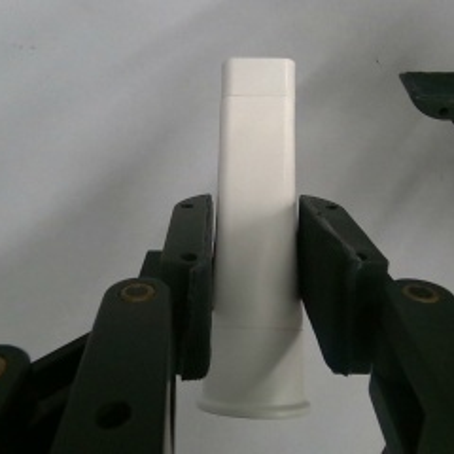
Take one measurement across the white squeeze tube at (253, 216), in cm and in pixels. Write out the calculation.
True size ≈ 8.8 cm
Edges: (253, 59), (253, 419)
Size in the image = 419 - 59 = 360 px
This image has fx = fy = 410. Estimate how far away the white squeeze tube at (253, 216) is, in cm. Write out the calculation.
Depth = focal length * true size / size in the image = 410 * 8.8 / 360 = 10.0 cm
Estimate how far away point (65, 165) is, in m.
0.144
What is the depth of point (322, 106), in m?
0.199
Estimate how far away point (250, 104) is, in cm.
10.4
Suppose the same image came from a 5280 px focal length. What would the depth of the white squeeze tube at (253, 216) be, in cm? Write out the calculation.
Depth = focal length * true size / size in the image = 5280 * 8.8 / 360 = 129.1 cm
